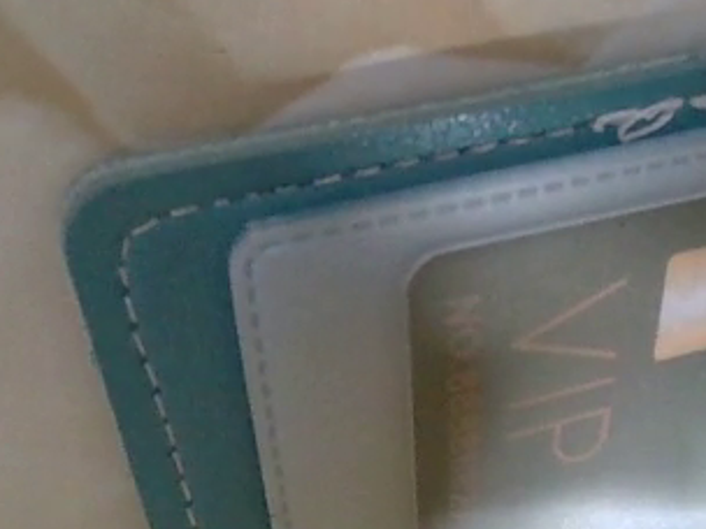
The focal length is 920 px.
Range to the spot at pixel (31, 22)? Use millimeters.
The camera is 58 mm from the spot at pixel (31, 22).
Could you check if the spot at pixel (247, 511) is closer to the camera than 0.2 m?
yes
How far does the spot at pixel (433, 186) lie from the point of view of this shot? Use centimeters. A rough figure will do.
Approximately 7 cm.
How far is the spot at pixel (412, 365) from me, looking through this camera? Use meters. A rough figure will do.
I'd estimate 0.07 m.
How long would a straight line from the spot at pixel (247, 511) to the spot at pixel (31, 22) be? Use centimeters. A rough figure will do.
~4 cm
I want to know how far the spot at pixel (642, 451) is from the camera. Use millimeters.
Its depth is about 83 mm.
